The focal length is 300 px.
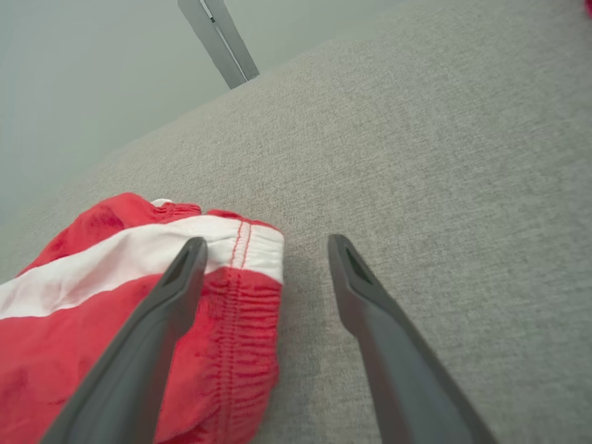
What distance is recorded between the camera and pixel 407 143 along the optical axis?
16.5 cm

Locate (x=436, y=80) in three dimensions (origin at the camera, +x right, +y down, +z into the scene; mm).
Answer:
(81, -82, 187)

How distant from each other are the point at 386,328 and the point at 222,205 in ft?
0.466

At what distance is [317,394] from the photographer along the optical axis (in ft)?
0.373

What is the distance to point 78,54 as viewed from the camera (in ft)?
1.844

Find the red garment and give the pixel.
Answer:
[108, 320]

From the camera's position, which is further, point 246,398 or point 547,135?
point 547,135

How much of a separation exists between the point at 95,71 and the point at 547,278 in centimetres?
77.4

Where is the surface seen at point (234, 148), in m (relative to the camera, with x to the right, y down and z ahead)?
(-0.047, -0.057, 0.233)

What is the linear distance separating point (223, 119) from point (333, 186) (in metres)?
0.165

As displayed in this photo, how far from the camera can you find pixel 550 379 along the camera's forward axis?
9.5cm

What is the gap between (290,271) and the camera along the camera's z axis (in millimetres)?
146

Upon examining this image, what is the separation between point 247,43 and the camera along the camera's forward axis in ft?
1.973

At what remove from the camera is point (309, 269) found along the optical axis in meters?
0.143

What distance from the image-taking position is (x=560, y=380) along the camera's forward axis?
0.094 metres

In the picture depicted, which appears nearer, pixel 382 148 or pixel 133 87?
pixel 382 148

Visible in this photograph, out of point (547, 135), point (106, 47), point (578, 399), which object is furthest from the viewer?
point (106, 47)

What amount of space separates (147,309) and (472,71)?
0.202 metres
